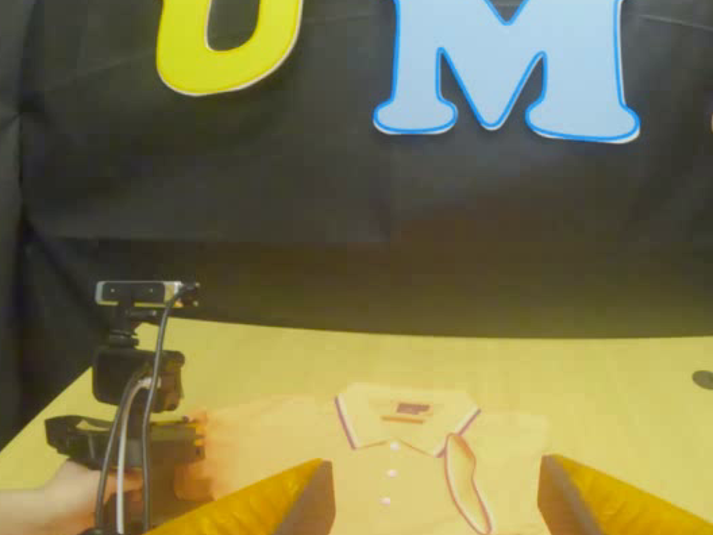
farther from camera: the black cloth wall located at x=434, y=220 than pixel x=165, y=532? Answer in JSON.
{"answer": true}

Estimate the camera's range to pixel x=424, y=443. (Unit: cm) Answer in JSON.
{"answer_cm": 43.1}

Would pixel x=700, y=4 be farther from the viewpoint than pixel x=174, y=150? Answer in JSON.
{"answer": false}

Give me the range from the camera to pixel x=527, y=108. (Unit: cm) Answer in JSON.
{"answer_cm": 48.9}

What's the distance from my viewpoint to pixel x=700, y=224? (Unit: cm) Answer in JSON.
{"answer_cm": 48.7}

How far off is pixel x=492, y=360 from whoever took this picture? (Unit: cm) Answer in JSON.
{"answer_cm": 58.3}

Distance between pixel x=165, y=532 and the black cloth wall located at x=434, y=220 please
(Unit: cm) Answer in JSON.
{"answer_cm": 54.2}

